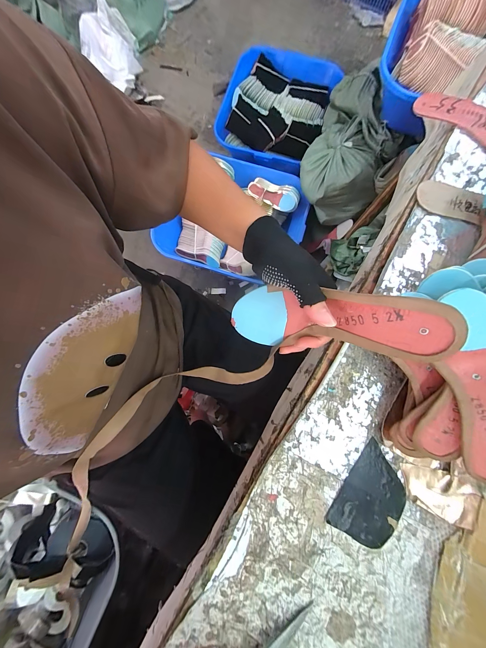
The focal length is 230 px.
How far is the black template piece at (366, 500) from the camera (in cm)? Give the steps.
Edges: (375, 439), (326, 523)
Physical span ~ 12.4 cm
Span in the image = sqrt((375 - 326)**2 + (523 - 439)**2) = 97 px
Distance from the camera = focal length * physical span / span in the image = 230 * 12.4 / 97 = 29.4 cm
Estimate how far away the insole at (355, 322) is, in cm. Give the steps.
Edges: (231, 310), (466, 334)
Physical span ~ 22.8 cm
Span in the image = sqrt((466 - 231)**2 + (334 - 310)**2) = 236 px
Distance from the camera = focal length * physical span / span in the image = 230 * 22.8 / 236 = 22.2 cm
